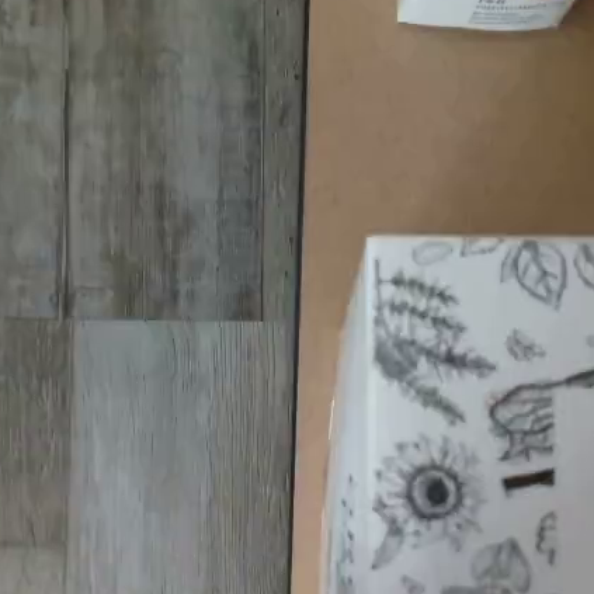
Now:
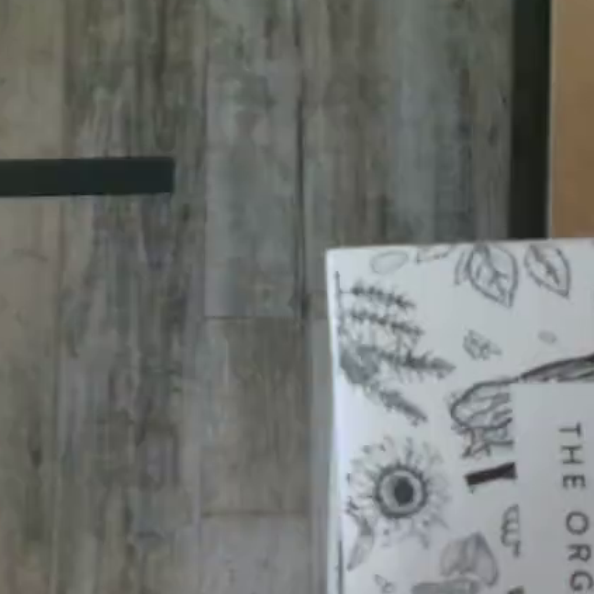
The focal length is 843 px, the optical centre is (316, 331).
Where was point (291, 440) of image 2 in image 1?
[47, 458]
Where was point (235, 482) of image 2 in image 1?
out of view
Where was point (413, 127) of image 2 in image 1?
[195, 104]
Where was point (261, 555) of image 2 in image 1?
[8, 591]
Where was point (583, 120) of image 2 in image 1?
[339, 88]
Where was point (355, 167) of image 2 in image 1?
[129, 148]
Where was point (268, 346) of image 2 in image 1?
[24, 350]
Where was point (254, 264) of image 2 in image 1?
[10, 256]
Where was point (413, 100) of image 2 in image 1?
[195, 74]
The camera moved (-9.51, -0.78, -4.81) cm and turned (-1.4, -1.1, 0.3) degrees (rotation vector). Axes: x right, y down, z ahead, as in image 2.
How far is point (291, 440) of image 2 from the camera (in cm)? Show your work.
Same point in image 1: (47, 458)
Lens distortion: small
With the camera's turn undone = (47, 458) rotated by (1.4, 1.1, -0.3) degrees = (66, 438)
Parallax in x = 66 − 291 = -225 px
Pixels from centre = 66 − 316 = -250 px
Depth = (focal length × move right − pixels from centre × move ahead) / parallax = (843 × (-9.51) − (-250) × (-4.81)) / (-225) = (-8016.93 − 1202.5) / (-225) = -9219.43 / (-225) = 41.0 cm
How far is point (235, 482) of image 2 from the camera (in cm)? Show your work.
Same point in image 1: out of view, so can't triangulate
Estimated depth ≈ 41.3 cm
